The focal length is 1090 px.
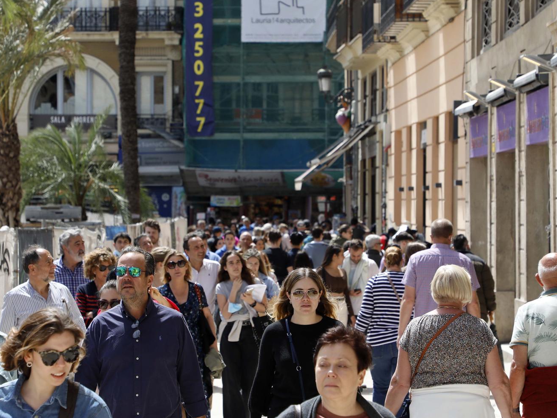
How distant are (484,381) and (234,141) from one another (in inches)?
1660

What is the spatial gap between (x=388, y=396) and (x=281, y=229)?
1980cm

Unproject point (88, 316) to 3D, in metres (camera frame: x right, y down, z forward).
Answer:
(-1.59, 0.90, 9.14)

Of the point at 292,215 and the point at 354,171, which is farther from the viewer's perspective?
the point at 292,215

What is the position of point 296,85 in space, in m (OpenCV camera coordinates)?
(0.78, -5.43, 48.04)

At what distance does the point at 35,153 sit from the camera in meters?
34.0

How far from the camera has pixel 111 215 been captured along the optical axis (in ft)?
110

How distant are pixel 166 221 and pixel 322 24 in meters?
22.9

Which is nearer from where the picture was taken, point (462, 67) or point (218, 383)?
point (218, 383)

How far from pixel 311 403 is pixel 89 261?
544 centimetres

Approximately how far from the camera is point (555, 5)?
1338 cm

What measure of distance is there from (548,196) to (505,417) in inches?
380

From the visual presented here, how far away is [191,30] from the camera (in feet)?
153

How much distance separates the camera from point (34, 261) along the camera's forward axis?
24.2 ft

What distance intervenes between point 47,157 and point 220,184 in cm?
1309

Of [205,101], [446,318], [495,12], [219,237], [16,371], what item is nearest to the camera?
[16,371]

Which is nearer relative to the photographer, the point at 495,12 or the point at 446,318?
the point at 446,318

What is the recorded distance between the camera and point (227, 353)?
10.4 m

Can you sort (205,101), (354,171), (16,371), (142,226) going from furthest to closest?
(205,101), (354,171), (142,226), (16,371)

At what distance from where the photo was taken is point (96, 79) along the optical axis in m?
49.0

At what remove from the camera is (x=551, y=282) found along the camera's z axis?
6456mm

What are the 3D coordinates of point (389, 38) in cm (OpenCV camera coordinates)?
(265, -407, 2617)

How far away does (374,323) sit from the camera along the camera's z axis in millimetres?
9228
